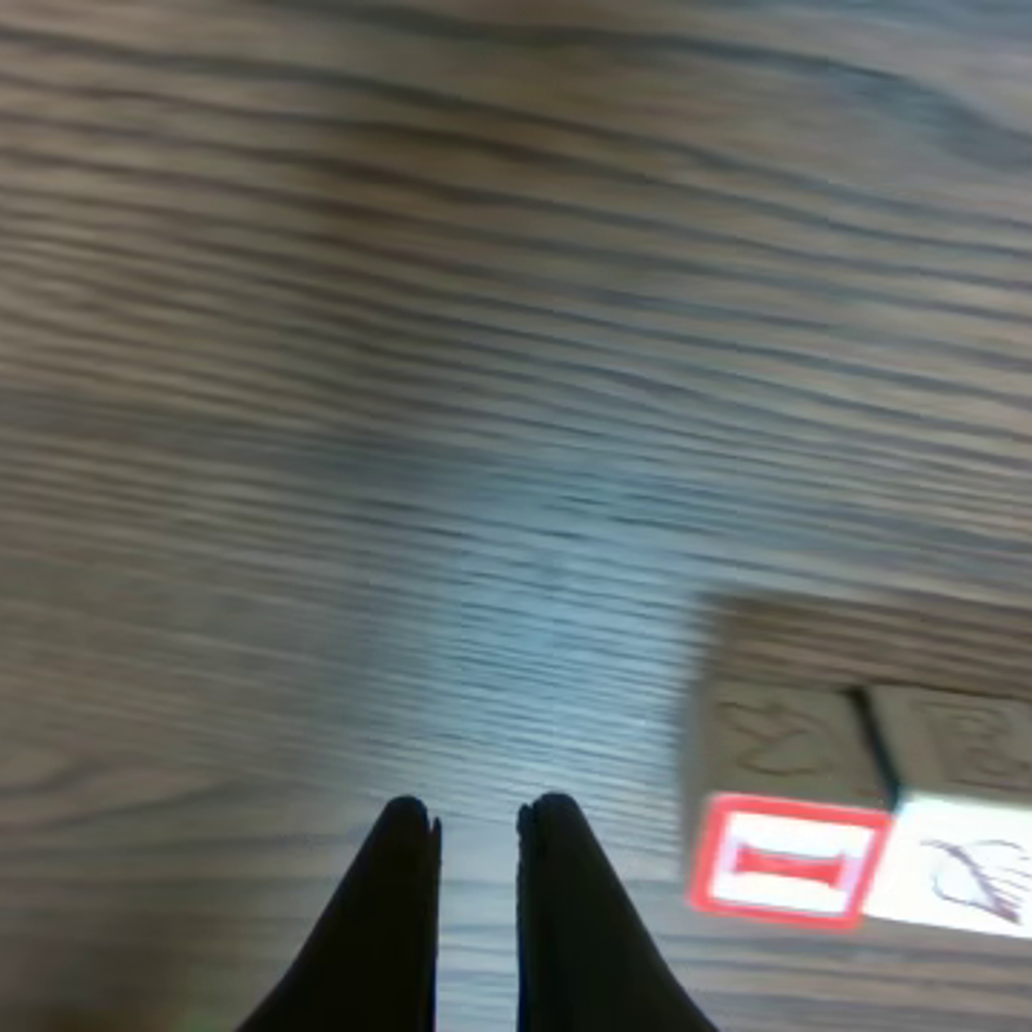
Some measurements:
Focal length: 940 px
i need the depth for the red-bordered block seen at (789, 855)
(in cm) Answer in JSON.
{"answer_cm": 15.7}
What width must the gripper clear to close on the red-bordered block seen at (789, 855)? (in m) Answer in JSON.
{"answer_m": 0.029}
